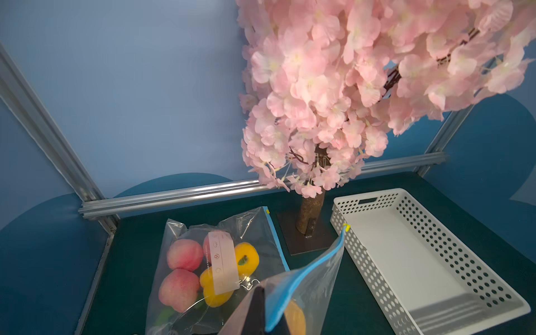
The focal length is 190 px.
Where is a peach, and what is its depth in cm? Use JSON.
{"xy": [185, 253], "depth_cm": 39.9}
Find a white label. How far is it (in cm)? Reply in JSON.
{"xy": [222, 246], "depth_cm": 40.4}
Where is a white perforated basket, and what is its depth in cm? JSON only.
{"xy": [438, 292], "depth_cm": 43.9}
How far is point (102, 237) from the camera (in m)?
0.515
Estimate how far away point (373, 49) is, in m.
0.208
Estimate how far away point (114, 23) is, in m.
0.322
